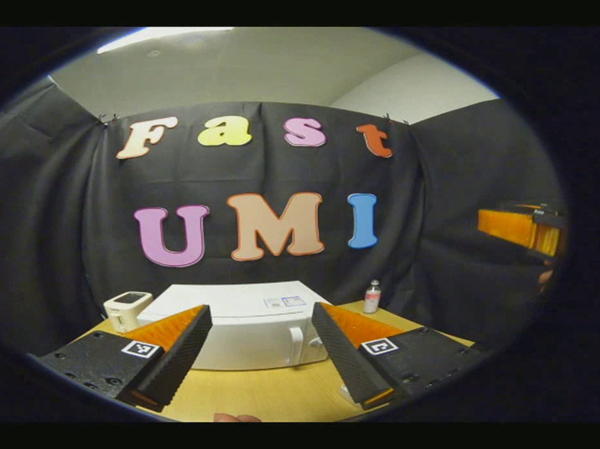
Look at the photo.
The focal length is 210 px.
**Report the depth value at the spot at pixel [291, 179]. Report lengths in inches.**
The camera is 30.5 inches from the spot at pixel [291, 179].

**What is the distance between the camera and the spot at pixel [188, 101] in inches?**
That's 54.9 inches.

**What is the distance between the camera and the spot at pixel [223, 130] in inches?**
About 27.8 inches from the camera.

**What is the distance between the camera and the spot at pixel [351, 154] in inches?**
33.7 inches.

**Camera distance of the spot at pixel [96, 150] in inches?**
It's 20.4 inches away.

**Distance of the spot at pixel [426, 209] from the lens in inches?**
Approximately 33.0 inches.

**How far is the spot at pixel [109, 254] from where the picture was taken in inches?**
That's 21.1 inches.

